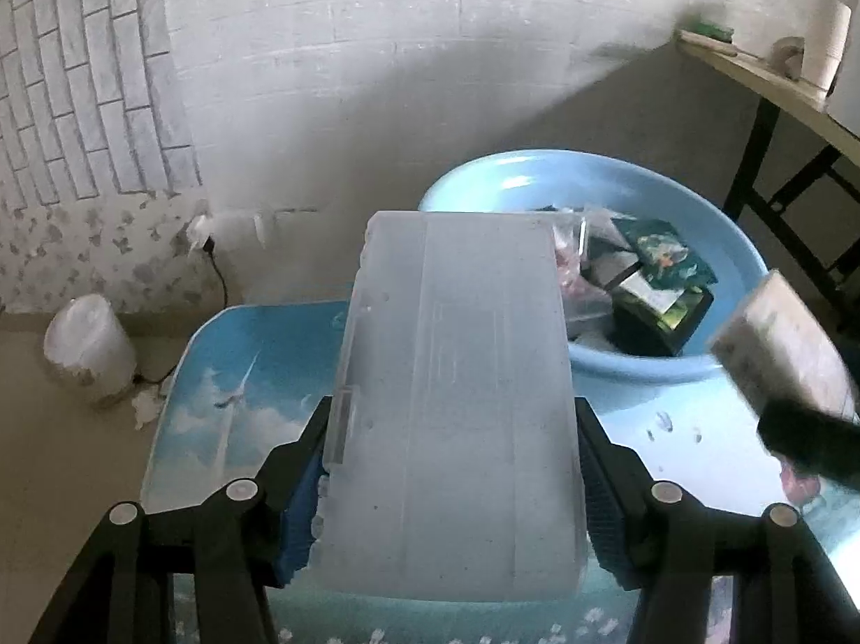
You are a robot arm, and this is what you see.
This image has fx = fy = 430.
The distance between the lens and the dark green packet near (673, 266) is 248 mm.
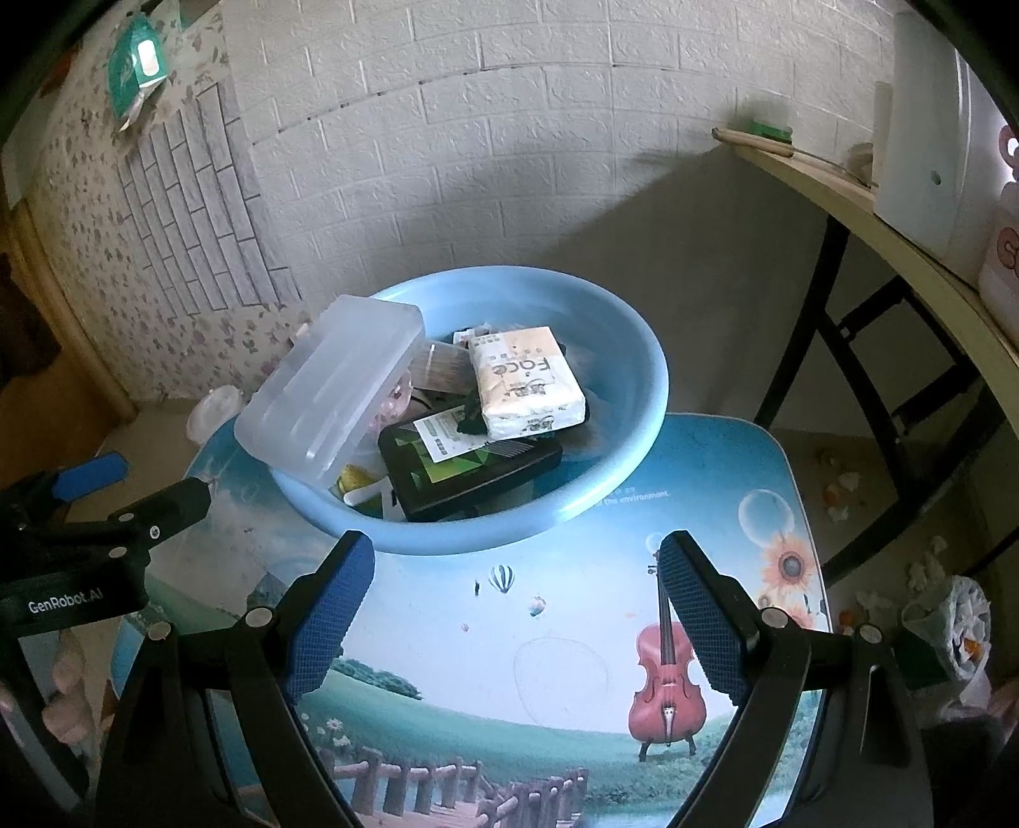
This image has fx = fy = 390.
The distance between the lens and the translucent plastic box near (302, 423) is 164 mm.
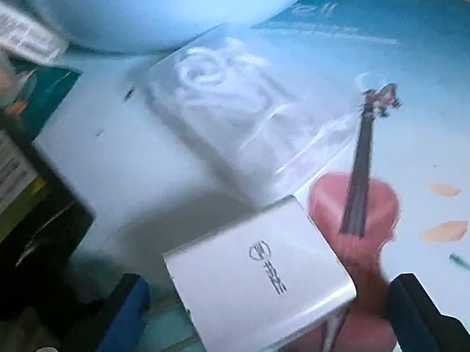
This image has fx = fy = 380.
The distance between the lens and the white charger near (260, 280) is 96 mm.
